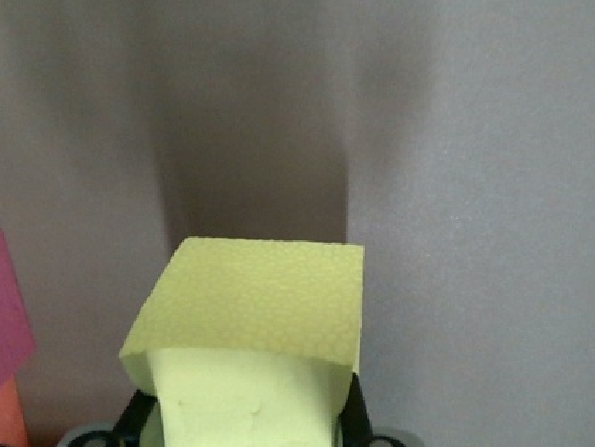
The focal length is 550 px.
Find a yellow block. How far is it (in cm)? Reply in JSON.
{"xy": [243, 340], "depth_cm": 13.1}
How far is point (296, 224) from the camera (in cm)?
20.9
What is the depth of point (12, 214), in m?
0.222
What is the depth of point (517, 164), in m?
0.191
